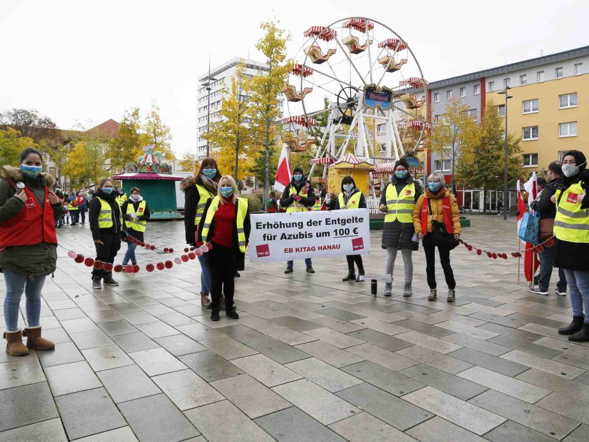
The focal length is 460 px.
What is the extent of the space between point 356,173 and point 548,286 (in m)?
17.2

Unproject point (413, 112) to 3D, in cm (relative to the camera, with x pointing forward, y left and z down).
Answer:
(4044, -1058, -961)

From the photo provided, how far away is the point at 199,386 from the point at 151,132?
4485 cm

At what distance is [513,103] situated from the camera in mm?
47500

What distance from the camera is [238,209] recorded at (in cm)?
584

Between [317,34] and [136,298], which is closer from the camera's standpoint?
[136,298]

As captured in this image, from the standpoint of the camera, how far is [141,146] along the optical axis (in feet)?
148

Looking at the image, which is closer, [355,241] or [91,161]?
[355,241]

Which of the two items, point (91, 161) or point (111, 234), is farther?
point (91, 161)

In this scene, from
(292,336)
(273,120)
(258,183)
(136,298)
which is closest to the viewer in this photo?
(292,336)

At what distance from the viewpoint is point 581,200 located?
187 inches

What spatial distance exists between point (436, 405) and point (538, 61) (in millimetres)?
50944

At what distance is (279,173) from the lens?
941 centimetres

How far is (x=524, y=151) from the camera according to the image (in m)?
46.2

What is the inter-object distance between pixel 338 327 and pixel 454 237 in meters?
2.47

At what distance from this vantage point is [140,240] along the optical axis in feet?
37.1

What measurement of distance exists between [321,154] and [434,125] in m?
22.5

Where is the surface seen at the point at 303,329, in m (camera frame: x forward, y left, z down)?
(5.47, -0.10, 1.30)

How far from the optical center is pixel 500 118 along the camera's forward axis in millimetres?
44938

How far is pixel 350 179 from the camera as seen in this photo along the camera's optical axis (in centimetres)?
890

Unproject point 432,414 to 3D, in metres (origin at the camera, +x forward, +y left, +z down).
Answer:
(3.30, -1.00, 1.39)

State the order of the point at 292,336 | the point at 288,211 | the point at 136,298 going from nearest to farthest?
the point at 292,336 → the point at 136,298 → the point at 288,211

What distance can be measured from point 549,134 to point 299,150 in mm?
30968
